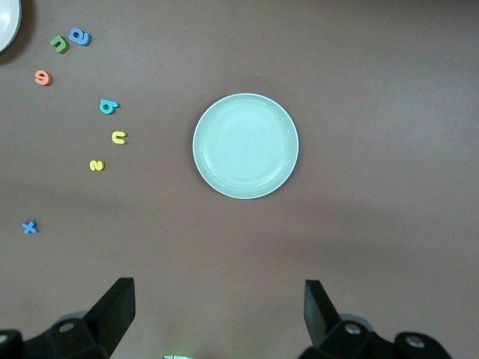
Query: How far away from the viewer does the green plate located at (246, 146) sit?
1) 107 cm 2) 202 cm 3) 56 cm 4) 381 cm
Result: 3) 56 cm
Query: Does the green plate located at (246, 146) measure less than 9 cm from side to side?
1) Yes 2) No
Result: 2) No
